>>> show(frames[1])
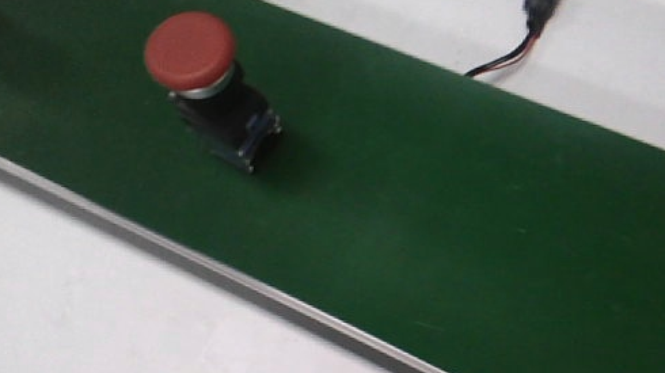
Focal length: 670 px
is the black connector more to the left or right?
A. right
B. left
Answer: A. right
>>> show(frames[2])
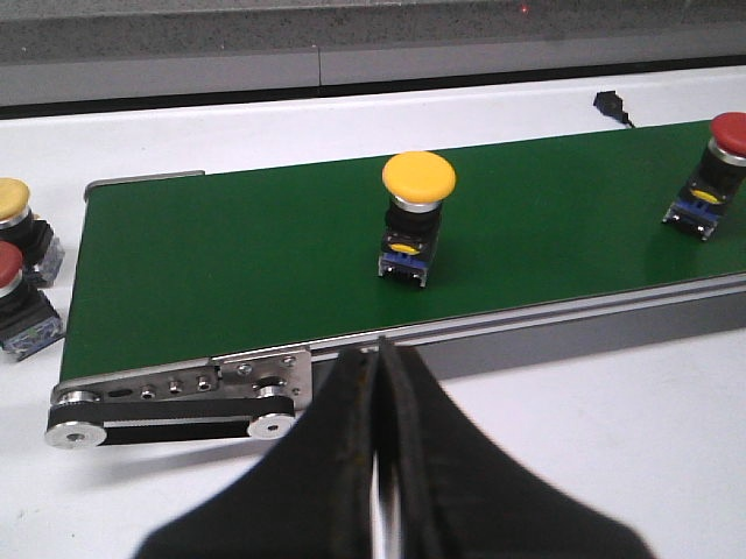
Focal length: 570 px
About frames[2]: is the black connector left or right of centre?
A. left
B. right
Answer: B. right
